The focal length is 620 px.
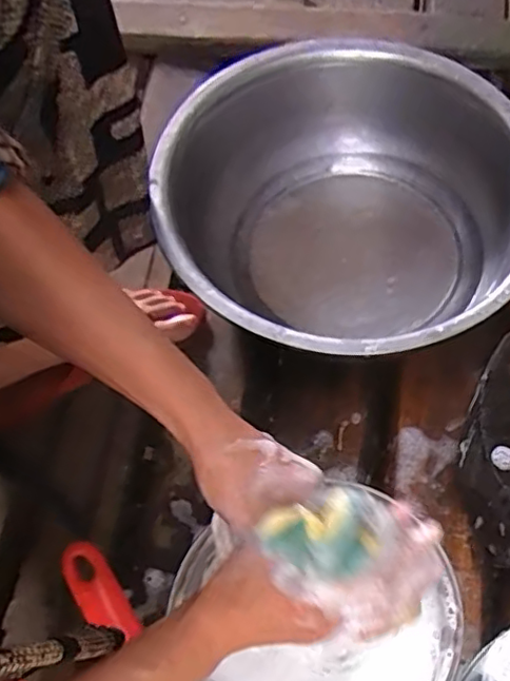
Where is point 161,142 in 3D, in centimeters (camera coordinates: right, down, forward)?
(-8.1, -17.7, 69.6)

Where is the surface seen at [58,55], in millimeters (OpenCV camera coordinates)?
(-116, -168, 482)

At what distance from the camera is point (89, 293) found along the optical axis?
38.7 cm

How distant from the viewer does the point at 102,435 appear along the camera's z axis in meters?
0.65

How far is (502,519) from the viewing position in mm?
420

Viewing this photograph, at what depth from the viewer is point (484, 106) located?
70.1cm

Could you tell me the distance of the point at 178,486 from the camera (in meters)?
0.60

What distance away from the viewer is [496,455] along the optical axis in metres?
0.41

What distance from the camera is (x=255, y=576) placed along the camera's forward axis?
338 millimetres

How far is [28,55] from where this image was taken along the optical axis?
45.4 centimetres

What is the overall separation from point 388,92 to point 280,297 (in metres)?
0.26

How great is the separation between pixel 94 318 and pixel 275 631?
8.07 inches

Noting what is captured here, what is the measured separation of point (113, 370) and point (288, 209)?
0.43 meters

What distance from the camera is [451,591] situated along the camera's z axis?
1.441 feet

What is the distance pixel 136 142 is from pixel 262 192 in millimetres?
201

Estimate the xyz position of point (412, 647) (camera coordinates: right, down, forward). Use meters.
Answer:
(0.127, 0.252, 0.454)

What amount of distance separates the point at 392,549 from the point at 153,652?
0.14 metres
